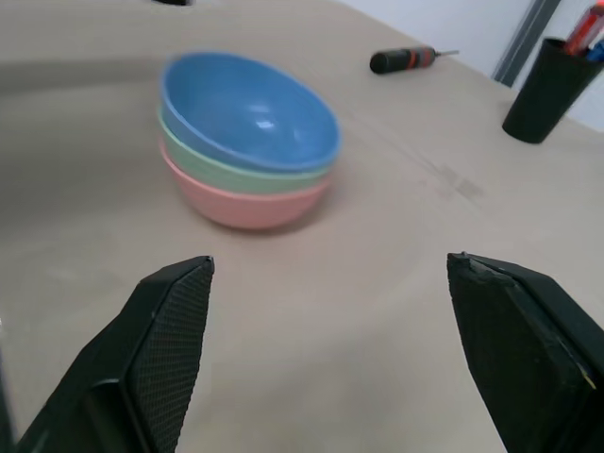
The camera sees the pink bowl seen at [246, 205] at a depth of 25.5 cm.
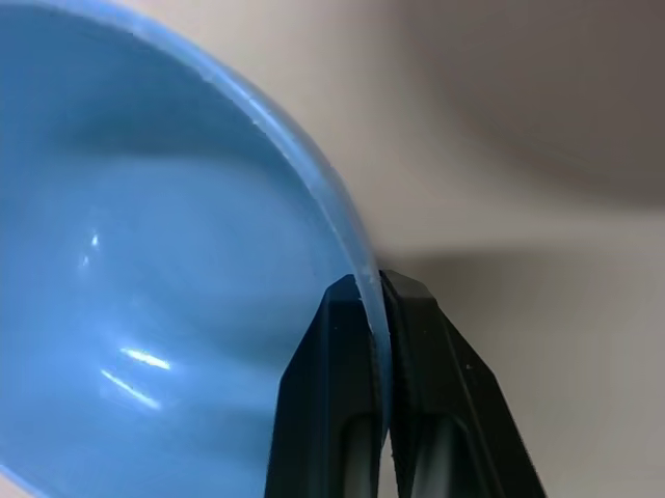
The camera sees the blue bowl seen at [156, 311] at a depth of 13.9 cm.
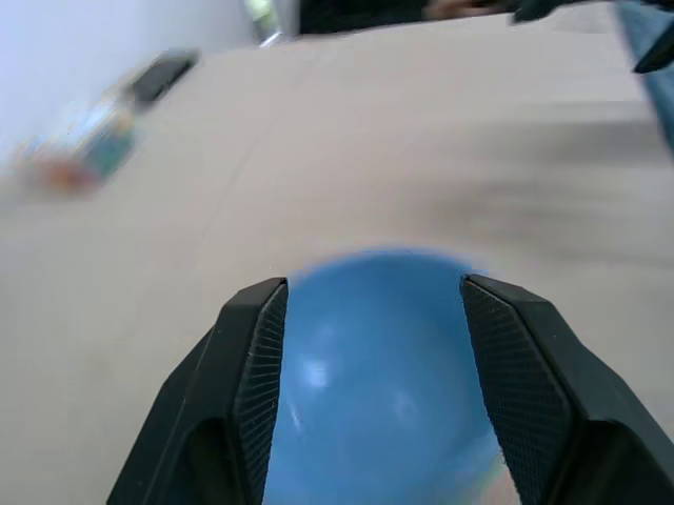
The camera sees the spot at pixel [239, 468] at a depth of 6.3 cm.
